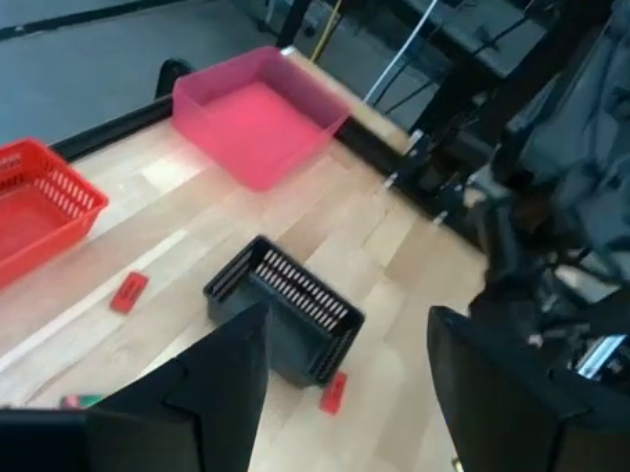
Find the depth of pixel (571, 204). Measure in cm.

38.7

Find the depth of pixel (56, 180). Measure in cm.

46.6

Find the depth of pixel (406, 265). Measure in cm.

69.0

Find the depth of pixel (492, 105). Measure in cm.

65.4

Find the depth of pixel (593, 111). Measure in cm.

46.6

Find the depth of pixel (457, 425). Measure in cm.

8.8

